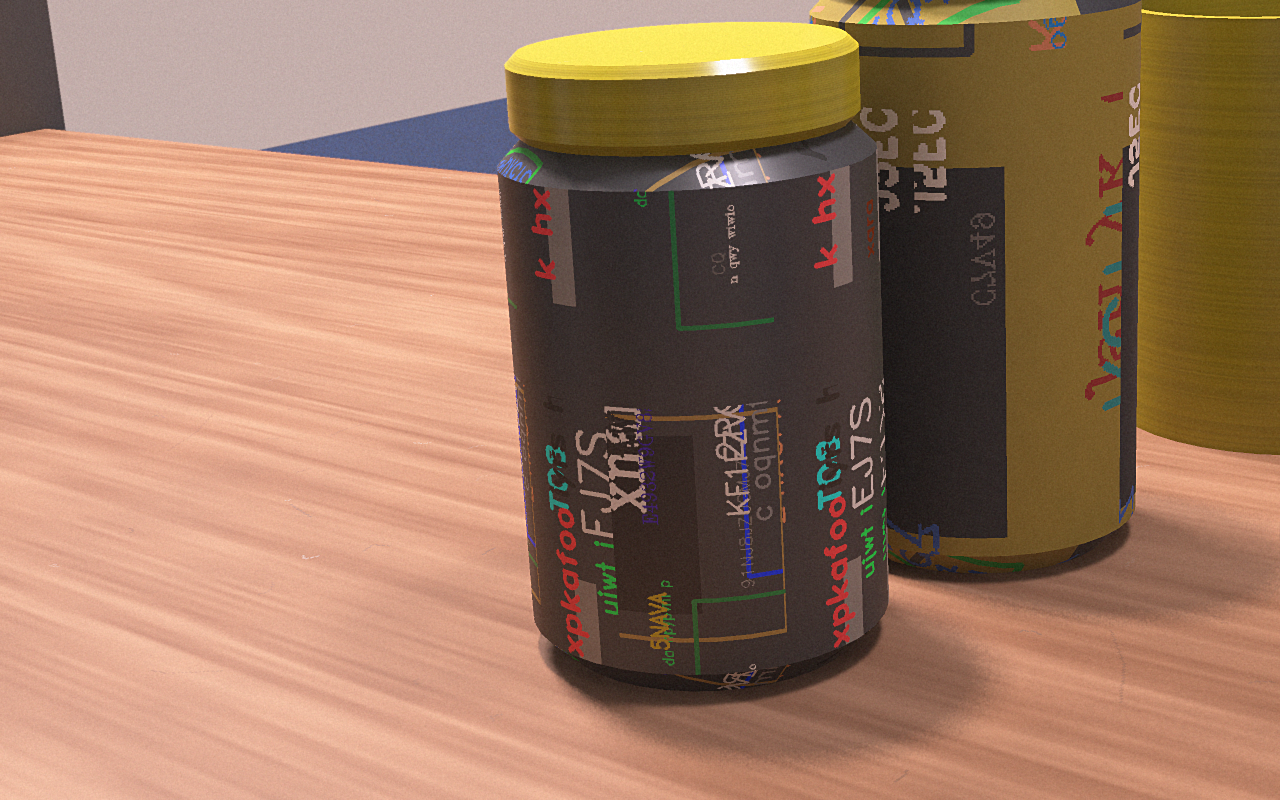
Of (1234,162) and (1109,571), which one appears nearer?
(1109,571)

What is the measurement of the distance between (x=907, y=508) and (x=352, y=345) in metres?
0.255

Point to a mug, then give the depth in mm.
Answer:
[1210, 224], 456 mm

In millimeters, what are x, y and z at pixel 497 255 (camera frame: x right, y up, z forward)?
(-51, 52, 721)

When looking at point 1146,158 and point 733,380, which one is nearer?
point 733,380

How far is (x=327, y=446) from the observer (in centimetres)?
51.4

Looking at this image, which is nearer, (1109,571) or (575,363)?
(575,363)

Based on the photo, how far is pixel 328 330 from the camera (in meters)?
0.630

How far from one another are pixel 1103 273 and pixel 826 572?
0.283ft

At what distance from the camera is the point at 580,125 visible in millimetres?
333

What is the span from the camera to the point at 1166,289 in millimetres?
470

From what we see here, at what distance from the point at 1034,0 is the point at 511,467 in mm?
182

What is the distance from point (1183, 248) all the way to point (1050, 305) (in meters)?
0.093

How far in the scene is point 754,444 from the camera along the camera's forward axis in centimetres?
34.2

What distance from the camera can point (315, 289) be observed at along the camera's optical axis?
0.686 meters

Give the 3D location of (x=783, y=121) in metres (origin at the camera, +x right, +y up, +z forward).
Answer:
(0.024, 0.046, 0.332)

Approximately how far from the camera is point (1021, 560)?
40.1 centimetres

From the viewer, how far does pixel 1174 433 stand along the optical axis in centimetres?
47.7
